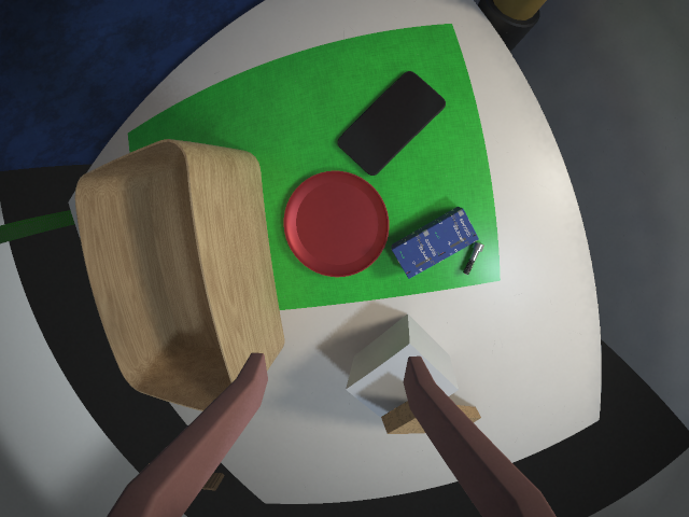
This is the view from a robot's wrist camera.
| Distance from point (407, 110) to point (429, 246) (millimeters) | 177 |
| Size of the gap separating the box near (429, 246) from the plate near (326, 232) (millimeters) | 8 |
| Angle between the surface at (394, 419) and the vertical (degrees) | 34 |
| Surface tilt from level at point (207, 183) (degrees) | 90 |
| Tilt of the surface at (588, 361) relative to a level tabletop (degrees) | 0 |
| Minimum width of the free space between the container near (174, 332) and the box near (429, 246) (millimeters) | 178 |
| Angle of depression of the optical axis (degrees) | 73 |
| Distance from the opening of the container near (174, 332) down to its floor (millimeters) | 160 |
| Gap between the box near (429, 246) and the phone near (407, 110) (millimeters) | 91 |
